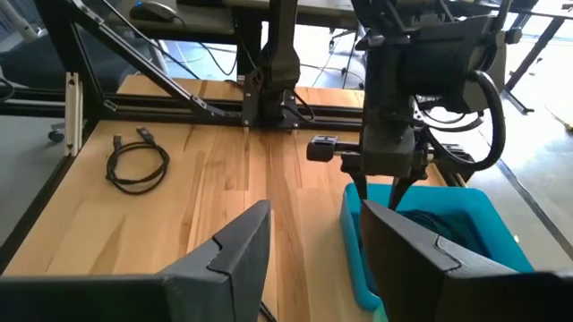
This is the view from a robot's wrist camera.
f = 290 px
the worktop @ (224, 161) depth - 57 centimeters.
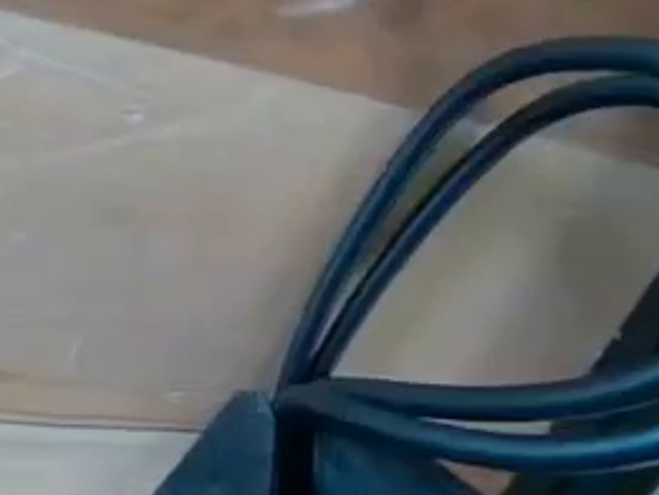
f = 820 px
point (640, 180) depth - 12 centimeters.
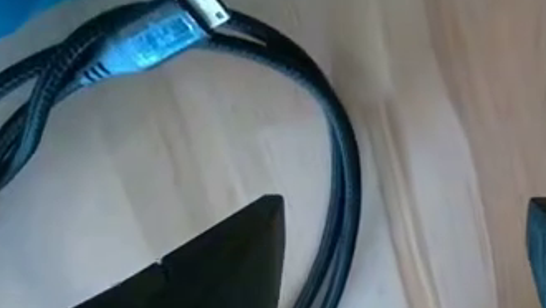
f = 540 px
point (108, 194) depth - 18 centimeters.
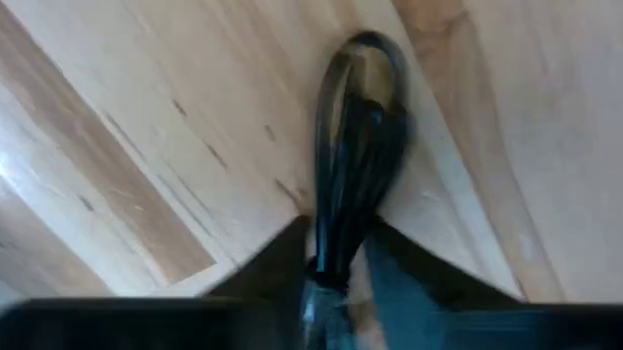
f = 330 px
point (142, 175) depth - 10 centimeters.
